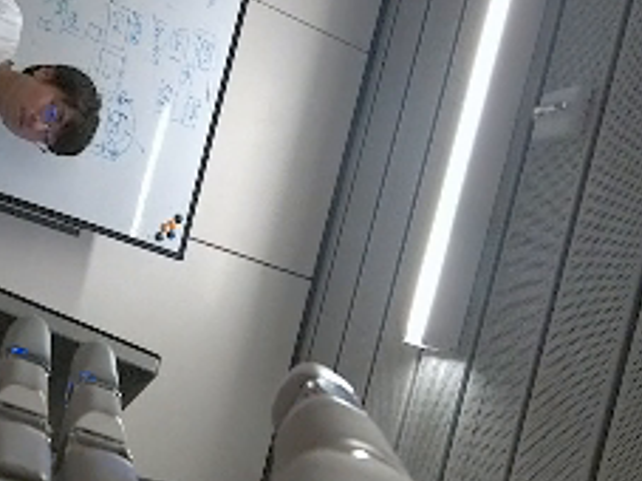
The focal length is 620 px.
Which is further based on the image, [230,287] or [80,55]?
[230,287]

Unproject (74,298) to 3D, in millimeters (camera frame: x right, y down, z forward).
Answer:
(-862, 177, 2074)

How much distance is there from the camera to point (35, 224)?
6.562ft

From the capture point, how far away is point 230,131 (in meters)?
2.470

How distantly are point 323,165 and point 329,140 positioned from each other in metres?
0.097

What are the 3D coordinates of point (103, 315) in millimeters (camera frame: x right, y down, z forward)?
(-788, 242, 2163)

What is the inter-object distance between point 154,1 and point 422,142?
1010 millimetres

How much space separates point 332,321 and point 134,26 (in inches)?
47.27

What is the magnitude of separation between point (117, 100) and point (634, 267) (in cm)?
144.6

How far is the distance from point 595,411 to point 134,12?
164.2 centimetres

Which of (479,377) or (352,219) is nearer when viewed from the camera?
(479,377)

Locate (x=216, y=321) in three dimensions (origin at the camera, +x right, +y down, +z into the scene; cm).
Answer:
(-41.1, 28.6, 241.7)

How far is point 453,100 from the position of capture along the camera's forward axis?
234.8cm

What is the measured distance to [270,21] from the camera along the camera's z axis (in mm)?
2568

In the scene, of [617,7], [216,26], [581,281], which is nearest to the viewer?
[581,281]

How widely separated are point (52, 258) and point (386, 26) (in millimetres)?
1577

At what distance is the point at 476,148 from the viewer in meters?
2.015

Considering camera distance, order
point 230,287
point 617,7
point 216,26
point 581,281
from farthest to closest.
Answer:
point 230,287 → point 216,26 → point 617,7 → point 581,281

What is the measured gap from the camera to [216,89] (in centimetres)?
218.8

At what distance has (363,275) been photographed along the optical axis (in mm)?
2421

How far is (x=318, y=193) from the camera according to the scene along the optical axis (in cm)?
267.6

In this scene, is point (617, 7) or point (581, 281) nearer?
point (581, 281)

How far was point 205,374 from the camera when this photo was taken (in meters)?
2.389
